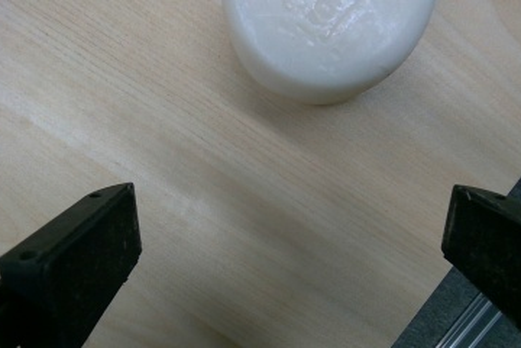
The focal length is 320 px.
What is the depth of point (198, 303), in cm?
14.5
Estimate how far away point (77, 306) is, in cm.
6.4
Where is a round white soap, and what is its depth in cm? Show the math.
Location: (320, 48)
Opposite edges: (238, 52), (408, 52)
Apparent size = 408 − 238 = 170 px
Actual size ≈ 5.2 cm
Depth = focal length × actual size ÷ apparent size = 320 × 5.2 ÷ 170 = 9.8 cm
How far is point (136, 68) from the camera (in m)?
0.13
